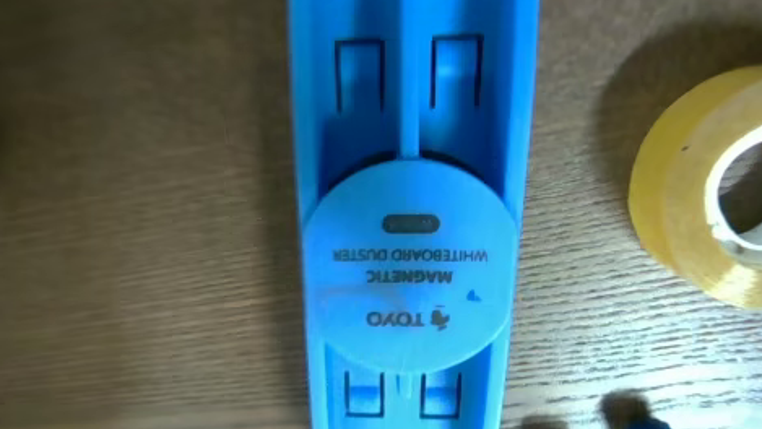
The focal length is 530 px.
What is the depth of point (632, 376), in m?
0.160
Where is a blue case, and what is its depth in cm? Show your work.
Position in the image: (413, 56)
Edges: (303, 239), (517, 239)
Span in the image = 517 - 303 = 214 px
Real span ≈ 5.0 cm
Depth = focal length * real span / span in the image = 530 * 5.0 / 214 = 12.4 cm
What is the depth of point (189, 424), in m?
0.181
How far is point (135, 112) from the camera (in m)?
0.145
